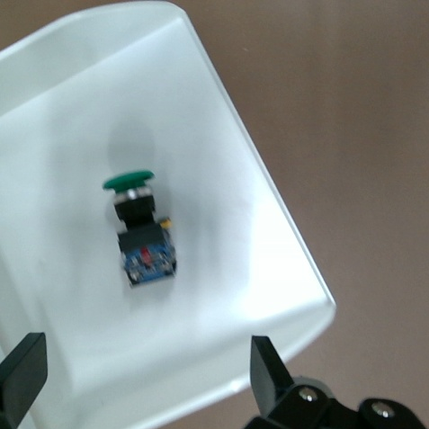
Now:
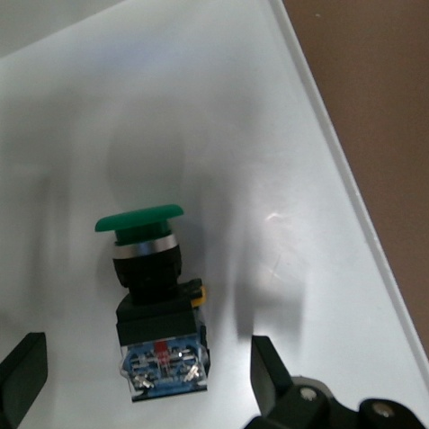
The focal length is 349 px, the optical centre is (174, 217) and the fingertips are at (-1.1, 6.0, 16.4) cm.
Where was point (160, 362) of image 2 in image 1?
[145, 262]
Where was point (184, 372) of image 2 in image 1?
[160, 267]
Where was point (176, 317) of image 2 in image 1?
[152, 233]
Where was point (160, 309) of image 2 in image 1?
[143, 229]
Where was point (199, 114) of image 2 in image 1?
[162, 118]
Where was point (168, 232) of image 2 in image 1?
[145, 186]
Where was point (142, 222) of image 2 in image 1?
[129, 180]
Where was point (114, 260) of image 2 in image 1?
[115, 205]
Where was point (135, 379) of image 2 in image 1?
[131, 274]
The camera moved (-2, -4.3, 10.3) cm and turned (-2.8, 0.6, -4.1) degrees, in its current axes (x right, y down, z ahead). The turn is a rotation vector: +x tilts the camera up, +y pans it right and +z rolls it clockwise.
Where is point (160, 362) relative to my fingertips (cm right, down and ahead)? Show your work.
Same point in image 1: (145, 262)
Lens distortion: small
With the camera's turn undone = (145, 262) rotated by (2.8, -0.6, 4.1) degrees = (139, 243)
Disparity in y = 243 - 362 = -119 px
Pixels from centre = 243 - 217 = 26 px
Depth = (focal length · move down - pixels from centre · move ahead) / disparity = (349 · (-4.3) - 26 · 10.3) / (-119) = (-1500.7 - 267.8) / (-119) = -1768.5 / (-119) = 14.9 cm
Right of the camera = (x - centre x) · depth / focal length = (160 - 174) · 14.9 / 349 = -0.6 cm
Down from the camera = (y - centre y) · depth / focal length = (362 - 217) · 14.9 / 349 = 6.2 cm
Offset = (right, down, depth) - fingertips = (-0.6, 6.2, 14.9) - (-1.1, 6.0, 16.4) = (0.5, 0.2, -1.5) cm
Between the fingers? yes
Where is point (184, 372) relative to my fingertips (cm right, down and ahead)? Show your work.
Same point in image 1: (160, 267)
Lens distortion: small
With the camera's turn undone = (160, 267) rotated by (2.8, -0.6, 4.1) degrees = (154, 248)
Disparity in y = 248 - 372 = -124 px
Pixels from centre = 248 - 217 = 31 px
Depth = (focal length · move down - pixels from centre · move ahead) / disparity = (349 · (-4.3) - 31 · 10.3) / (-124) = (-1500.7 - 319.3) / (-124) = -1820 / (-124) = 14.7 cm
Right of the camera = (x - centre x) · depth / focal length = (184 - 174) · 14.7 / 349 = 0.4 cm
Down from the camera = (y - centre y) · depth / focal length = (372 - 217) · 14.7 / 349 = 6.5 cm
Offset = (right, down, depth) - fingertips = (0.4, 6.5, 14.7) - (-1.1, 6.0, 16.4) = (1.5, 0.5, -1.7) cm
Between the fingers? yes
